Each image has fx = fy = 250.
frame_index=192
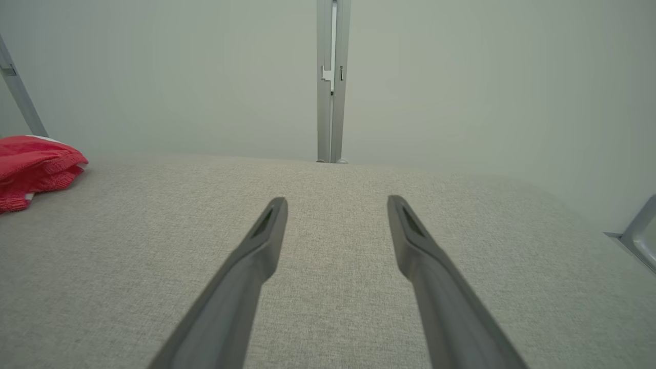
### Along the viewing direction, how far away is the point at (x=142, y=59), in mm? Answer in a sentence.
From the viewpoint of this photo, the point at (x=142, y=59) is 699 mm away.

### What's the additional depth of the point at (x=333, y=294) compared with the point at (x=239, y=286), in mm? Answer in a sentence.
How much farther the point at (x=333, y=294) is than the point at (x=239, y=286) from the camera: 155 mm.

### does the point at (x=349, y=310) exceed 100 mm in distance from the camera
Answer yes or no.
yes

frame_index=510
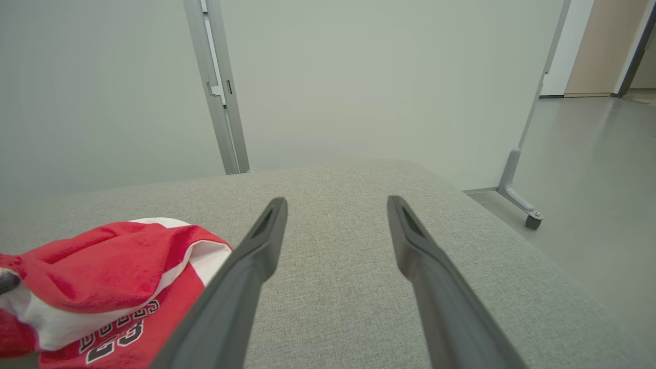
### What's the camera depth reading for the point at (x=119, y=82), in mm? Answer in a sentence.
From the viewpoint of this photo, the point at (x=119, y=82) is 618 mm away.

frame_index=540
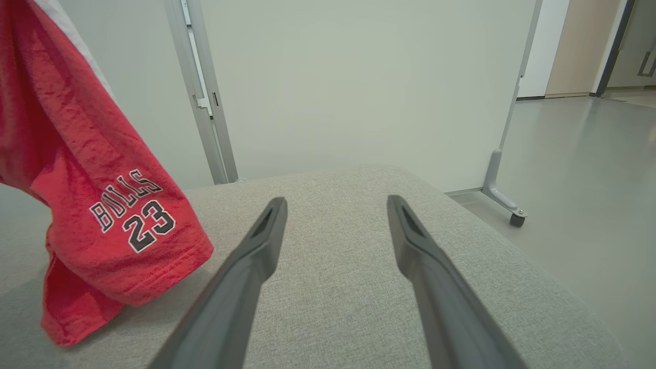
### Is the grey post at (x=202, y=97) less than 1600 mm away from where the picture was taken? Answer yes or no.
yes

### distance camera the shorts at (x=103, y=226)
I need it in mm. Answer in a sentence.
The distance between the lens and the shorts at (x=103, y=226) is 200 mm.

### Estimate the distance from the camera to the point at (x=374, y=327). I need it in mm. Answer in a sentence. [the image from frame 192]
The point at (x=374, y=327) sits 201 mm from the camera.

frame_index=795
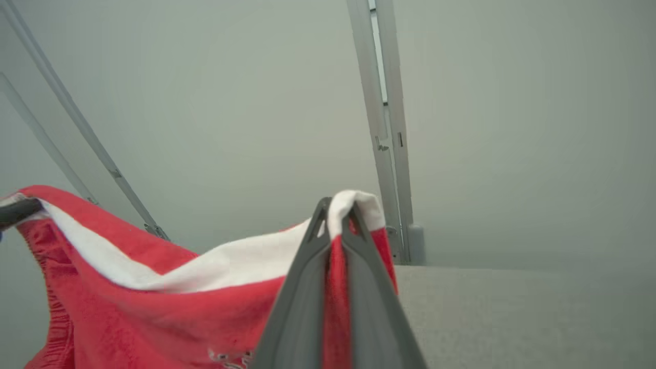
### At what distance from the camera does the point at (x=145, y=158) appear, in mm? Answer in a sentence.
The estimated depth of the point at (x=145, y=158) from the camera is 886 mm.

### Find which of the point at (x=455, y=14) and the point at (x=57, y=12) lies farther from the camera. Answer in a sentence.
Given the point at (x=455, y=14) and the point at (x=57, y=12), the farther one from the lens is the point at (x=57, y=12).

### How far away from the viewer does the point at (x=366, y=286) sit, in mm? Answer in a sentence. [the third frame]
The point at (x=366, y=286) has a depth from the camera of 261 mm.

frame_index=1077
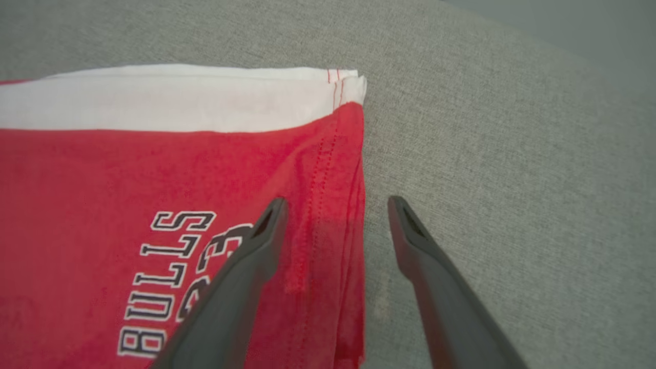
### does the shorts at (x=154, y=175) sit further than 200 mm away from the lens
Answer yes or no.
no

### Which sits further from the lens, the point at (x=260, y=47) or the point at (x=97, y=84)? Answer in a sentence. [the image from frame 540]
Ranking the point at (x=97, y=84) and the point at (x=260, y=47) by depth, the farther comes out as the point at (x=260, y=47).

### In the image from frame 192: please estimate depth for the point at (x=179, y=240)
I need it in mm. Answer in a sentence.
The point at (x=179, y=240) lies at roughly 269 mm from the camera.

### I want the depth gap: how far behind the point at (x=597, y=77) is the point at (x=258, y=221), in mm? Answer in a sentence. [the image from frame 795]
The front-to-back separation from the point at (x=597, y=77) back to the point at (x=258, y=221) is 461 mm.

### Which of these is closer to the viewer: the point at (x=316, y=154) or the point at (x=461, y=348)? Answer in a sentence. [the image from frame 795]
Between the point at (x=316, y=154) and the point at (x=461, y=348), the one that comes first in depth is the point at (x=461, y=348).

